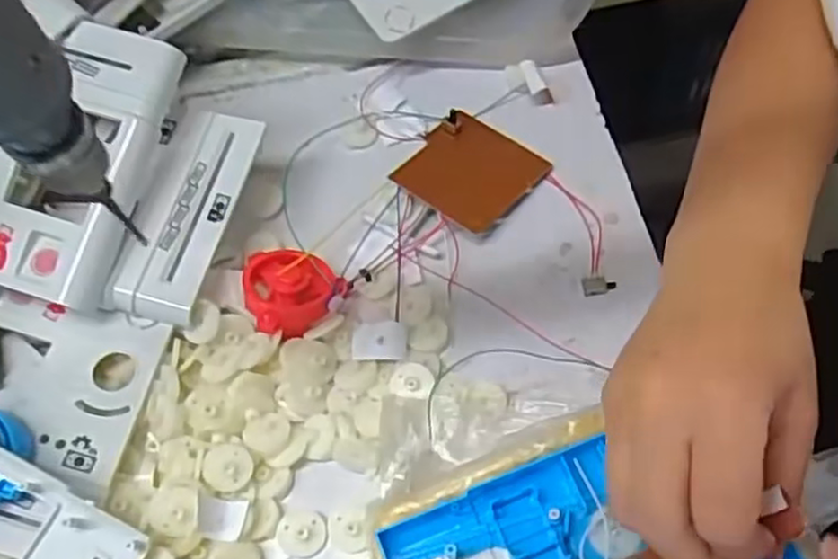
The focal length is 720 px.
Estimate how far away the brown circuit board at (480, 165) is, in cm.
42.6
